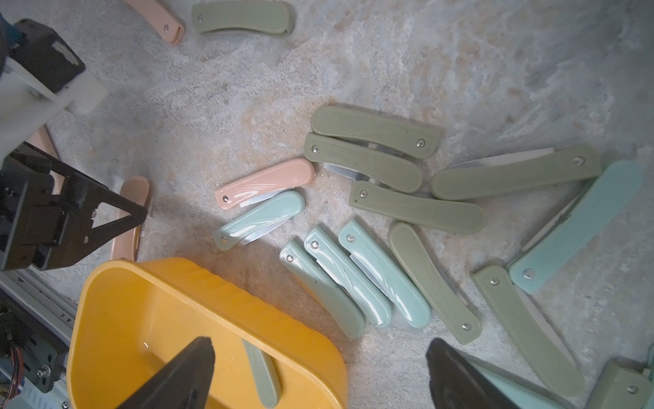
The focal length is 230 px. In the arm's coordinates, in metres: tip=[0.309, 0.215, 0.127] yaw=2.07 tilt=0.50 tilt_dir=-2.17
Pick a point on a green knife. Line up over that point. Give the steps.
Green knife: pixel (460, 217)
Going straight down, the gripper lands at: (348, 276)
Offset right in the picture ≈ 0.083 m
Offset up in the picture ≈ 0.048 m
Picture right, in the arm's axes = (cos(yaw), sin(yaw)) = (cos(2.07), sin(2.07)) = (-0.479, 0.878)
Picture up, in the arm's axes = (-sin(yaw), cos(yaw)) = (-0.878, -0.479)
Move = offset right × picture right + offset up × picture up = 0.083 × (-0.479, 0.878) + 0.048 × (-0.878, -0.479) = (-0.082, 0.050) m
Target = tip + move = (0.309, 0.215) + (-0.082, 0.050) = (0.227, 0.265) m
Distance to move = √((-0.082)² + 0.050²) = 0.096 m
Lined up before the move (within 0.02 m)? 0.096 ≥ 0.02, so no
